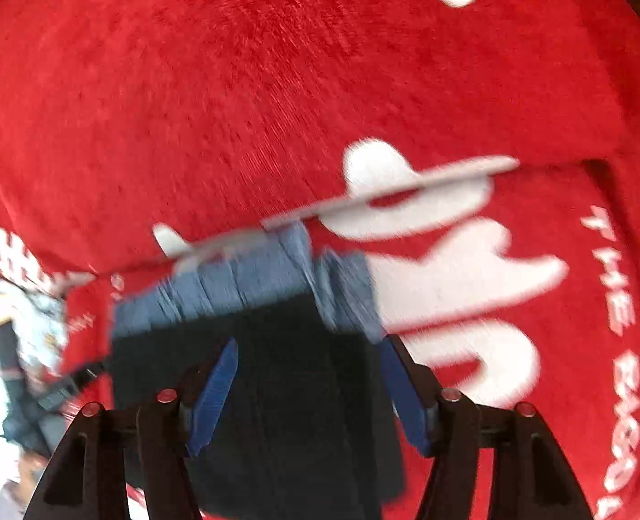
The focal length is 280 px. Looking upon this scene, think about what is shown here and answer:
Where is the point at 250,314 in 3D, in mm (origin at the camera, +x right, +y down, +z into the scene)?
(-49, 38, 189)

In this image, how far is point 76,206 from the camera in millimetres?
206

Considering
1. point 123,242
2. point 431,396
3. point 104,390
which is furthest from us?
point 104,390

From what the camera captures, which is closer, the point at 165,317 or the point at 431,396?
the point at 431,396

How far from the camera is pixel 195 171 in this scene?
180 mm

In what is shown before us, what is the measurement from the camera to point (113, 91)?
0.413ft

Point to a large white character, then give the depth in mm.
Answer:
(450,250), 187 mm

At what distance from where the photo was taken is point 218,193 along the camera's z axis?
0.194m

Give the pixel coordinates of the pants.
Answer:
(306, 413)

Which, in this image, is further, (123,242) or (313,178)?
(123,242)

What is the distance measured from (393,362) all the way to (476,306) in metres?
0.100

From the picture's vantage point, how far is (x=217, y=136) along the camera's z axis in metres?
0.157

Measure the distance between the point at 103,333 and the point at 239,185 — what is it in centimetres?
46.8

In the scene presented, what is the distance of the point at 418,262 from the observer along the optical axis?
0.194m

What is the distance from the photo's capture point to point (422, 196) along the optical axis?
206mm

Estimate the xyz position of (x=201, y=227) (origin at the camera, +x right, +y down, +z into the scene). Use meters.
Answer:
(-0.101, -0.028, 0.224)

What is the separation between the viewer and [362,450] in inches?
5.90

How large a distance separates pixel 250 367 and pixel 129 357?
0.142 metres

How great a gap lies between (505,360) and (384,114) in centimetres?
17.2
